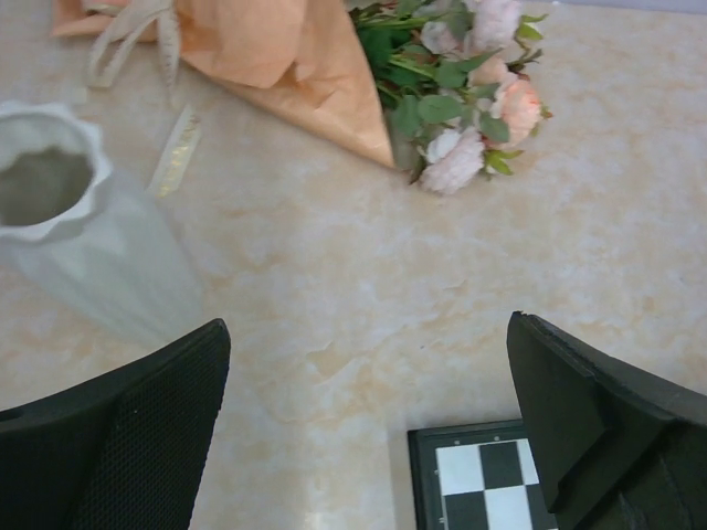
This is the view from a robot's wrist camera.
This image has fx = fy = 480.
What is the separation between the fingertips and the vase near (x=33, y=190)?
0.210 meters
